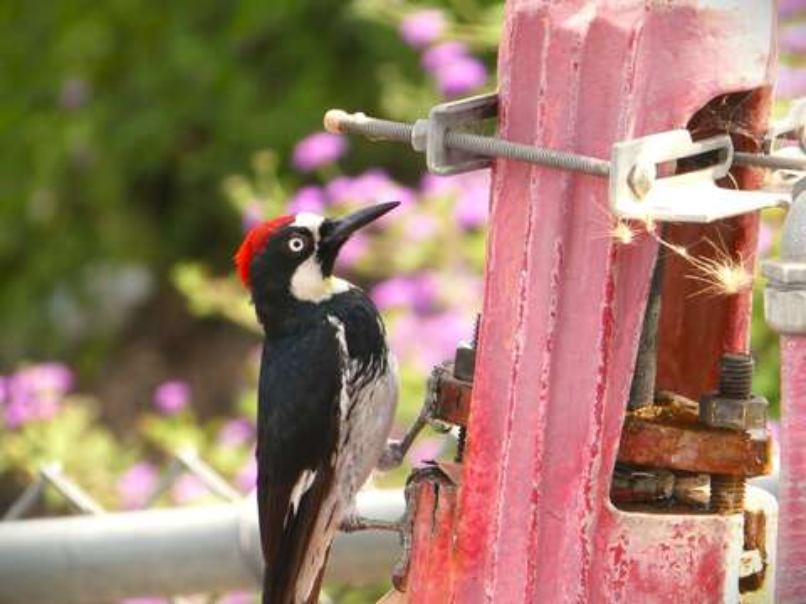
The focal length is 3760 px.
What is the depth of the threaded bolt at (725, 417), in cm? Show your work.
Edge pixels: (730, 352), (717, 512)
Actual span ~ 12.6 cm
Apparent span = sqrt((730 - 717)**2 + (512 - 352)**2) = 161 px
Depth = focal length * actual span / apparent span = 3760 * 12.6 / 161 = 294.3 cm
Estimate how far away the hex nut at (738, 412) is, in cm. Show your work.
Edge pixels: (699, 412), (767, 413)
Actual span ~ 5.3 cm
Apparent span = sqrt((767 - 699)**2 + (413 - 412)**2) = 68 px
Depth = focal length * actual span / apparent span = 3760 * 5.3 / 68 = 293.1 cm
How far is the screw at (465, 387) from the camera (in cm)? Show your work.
Edge pixels: (476, 315), (458, 463)
Actual span ~ 13.4 cm
Apparent span = sqrt((476 - 458)**2 + (463 - 315)**2) = 149 px
Depth = focal length * actual span / apparent span = 3760 * 13.4 / 149 = 338.1 cm
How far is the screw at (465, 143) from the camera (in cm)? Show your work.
Edge pixels: (323, 118), (609, 170)
Actual span ~ 22.0 cm
Apparent span = sqrt((609 - 323)**2 + (170 - 118)**2) = 291 px
Depth = focal length * actual span / apparent span = 3760 * 22.0 / 291 = 284.3 cm
